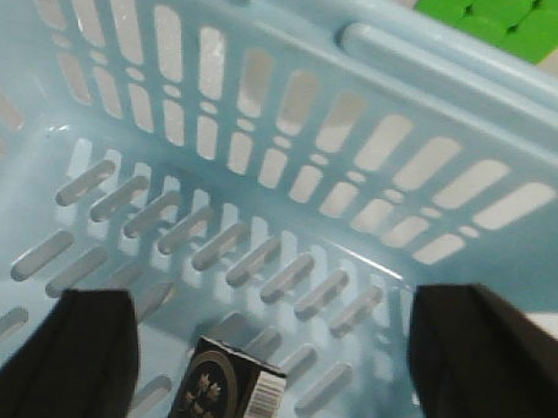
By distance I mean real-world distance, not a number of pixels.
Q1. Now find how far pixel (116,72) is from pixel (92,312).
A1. Roughly 20.0 cm

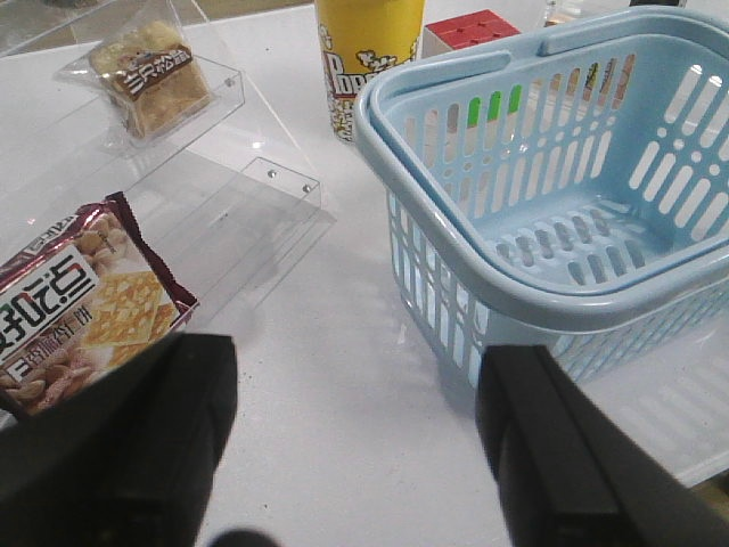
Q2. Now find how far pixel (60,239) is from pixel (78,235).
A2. Roughly 1.0 cm

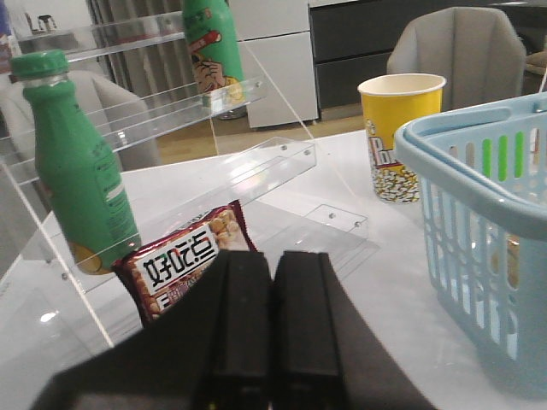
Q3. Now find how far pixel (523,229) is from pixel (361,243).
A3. Roughly 32.4 cm

